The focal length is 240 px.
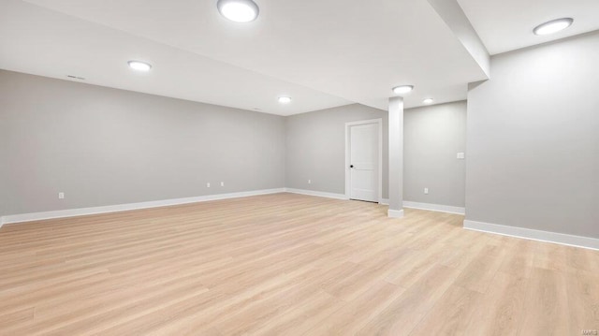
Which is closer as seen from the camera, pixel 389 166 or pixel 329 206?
pixel 389 166

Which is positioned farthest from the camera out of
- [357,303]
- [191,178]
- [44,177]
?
[191,178]

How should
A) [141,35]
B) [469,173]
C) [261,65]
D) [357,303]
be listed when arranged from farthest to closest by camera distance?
[469,173], [261,65], [141,35], [357,303]

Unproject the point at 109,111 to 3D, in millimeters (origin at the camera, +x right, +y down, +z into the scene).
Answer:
(-4058, -1202, 5117)

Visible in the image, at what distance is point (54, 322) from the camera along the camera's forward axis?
63.3 inches

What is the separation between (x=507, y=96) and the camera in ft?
11.3

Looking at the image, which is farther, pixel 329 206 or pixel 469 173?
pixel 329 206

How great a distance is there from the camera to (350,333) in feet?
4.92

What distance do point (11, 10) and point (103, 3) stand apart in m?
1.58

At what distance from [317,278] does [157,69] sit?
4.11 m

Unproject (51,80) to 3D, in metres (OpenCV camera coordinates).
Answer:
(-4.68, -1.65, 4.52)

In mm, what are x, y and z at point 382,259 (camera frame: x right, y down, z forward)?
(913, 1011, 2635)

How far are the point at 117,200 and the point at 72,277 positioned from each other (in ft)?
11.5

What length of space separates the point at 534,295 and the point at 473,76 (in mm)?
2852

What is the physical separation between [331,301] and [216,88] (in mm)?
4697

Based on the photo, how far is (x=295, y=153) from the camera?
8.14 metres

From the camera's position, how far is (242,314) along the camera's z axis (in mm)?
1697

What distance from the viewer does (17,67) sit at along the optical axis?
13.2ft

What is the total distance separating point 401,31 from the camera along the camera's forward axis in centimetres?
222

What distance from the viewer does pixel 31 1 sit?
1679 millimetres

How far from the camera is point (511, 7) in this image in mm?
2398

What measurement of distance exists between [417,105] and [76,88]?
23.4ft
